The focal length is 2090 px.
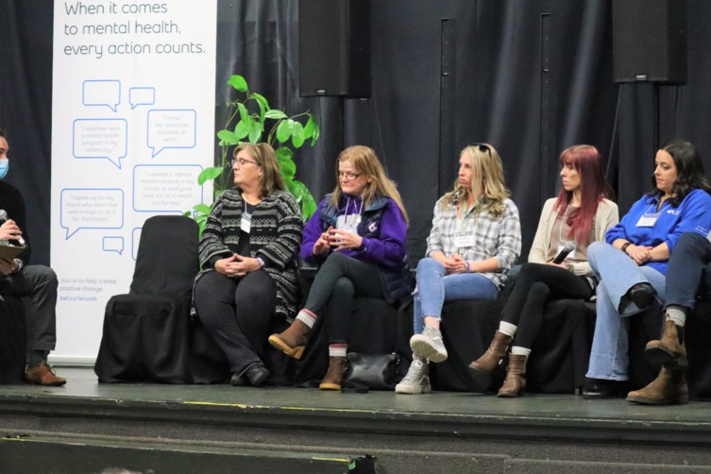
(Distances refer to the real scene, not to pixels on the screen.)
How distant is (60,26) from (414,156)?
2.07 meters

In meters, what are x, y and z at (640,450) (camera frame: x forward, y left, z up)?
(6.74, -0.92, -0.69)

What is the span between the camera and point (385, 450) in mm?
7136

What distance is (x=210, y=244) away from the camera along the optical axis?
9241 mm

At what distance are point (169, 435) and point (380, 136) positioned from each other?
13.5 ft

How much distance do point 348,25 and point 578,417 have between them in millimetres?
3648

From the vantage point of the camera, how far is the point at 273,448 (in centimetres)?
736

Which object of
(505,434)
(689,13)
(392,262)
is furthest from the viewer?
(689,13)

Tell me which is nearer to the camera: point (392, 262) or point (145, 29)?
point (392, 262)

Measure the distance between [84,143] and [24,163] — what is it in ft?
4.82

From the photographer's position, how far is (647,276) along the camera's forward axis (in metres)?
7.95

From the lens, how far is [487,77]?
1124 centimetres

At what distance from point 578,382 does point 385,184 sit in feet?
4.96

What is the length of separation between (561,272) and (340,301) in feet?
3.16

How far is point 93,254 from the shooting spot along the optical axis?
11.2 m

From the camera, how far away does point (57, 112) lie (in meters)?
11.5

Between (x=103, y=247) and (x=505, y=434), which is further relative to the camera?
(x=103, y=247)

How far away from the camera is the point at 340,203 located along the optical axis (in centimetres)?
924

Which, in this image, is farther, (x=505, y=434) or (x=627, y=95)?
(x=627, y=95)

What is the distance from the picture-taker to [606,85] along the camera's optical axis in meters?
10.8

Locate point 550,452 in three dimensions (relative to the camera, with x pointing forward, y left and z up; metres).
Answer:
(6.86, -0.64, -0.71)

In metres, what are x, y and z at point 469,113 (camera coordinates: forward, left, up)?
(11.24, -0.62, 0.66)

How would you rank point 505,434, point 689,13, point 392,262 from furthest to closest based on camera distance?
point 689,13 → point 392,262 → point 505,434
